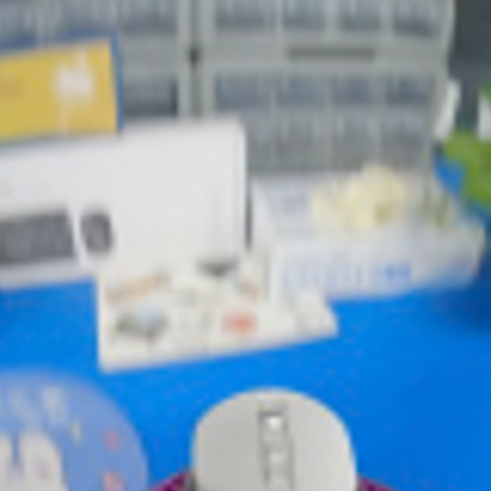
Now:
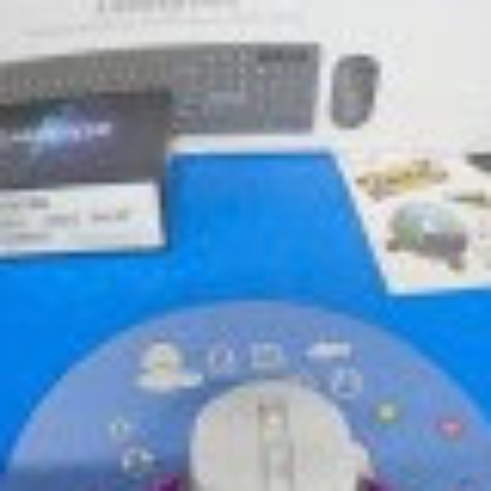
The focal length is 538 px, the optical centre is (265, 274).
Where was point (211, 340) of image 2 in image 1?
out of view
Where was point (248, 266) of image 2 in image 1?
[23, 352]
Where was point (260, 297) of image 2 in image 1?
[25, 370]
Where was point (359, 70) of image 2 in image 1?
[96, 219]
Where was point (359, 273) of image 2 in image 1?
[87, 352]
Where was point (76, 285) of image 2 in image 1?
out of view
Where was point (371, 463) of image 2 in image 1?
[60, 457]
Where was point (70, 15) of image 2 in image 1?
out of view
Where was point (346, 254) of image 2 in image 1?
[83, 341]
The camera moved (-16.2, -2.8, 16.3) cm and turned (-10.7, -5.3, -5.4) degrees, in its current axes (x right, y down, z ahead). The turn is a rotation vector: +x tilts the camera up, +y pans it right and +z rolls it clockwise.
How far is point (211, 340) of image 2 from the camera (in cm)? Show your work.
Match in image 1: out of view, so can't triangulate
Depth by eye ≈ 25.0 cm
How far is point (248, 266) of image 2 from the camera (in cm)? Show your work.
Match in image 1: (23, 352)
Lens distortion: too large to triangulate
Depth by eye ≈ 28.9 cm
